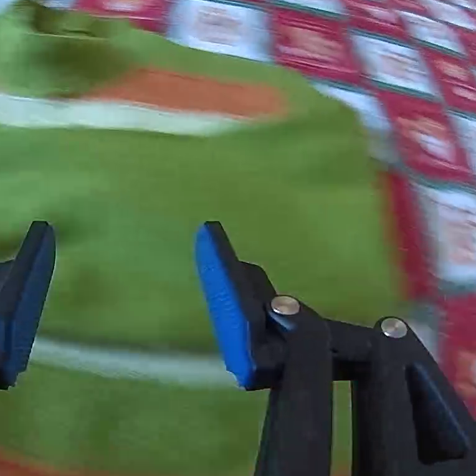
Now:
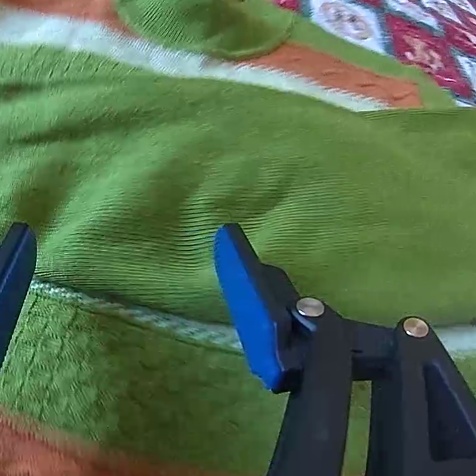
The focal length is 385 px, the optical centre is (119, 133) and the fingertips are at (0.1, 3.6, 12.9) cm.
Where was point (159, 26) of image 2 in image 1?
[12, 75]
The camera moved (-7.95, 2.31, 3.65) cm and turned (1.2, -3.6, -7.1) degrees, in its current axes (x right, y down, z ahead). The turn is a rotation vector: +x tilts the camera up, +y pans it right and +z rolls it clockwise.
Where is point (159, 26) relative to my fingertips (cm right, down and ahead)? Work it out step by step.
Same point in image 1: (12, 75)
Lens distortion: small
Without the rotation = (12, 75) rotated by (-1.2, 3.6, 7.1) degrees = (45, 73)
Shift in x = 45 - 159 = -114 px
Pixels from centre = 45 - 119 = -74 px
Depth = (focal length × move right - pixels from centre × move ahead) / shift = (385 × (-7.95) - (-74) × 3.65) / (-114) = (-3060.75 - (-270.1)) / (-114) = -2790.65 / (-114) = 24.5 cm
Right of the camera ≈ 2.7 cm
Down from the camera ≈ -7.0 cm
From the fingertips = (right, down, depth) - fingertips = (2.7, -7.0, 24.5) - (0.1, 3.6, 12.9) = (2.6, -10.6, 11.6) cm
Between the fingers? no
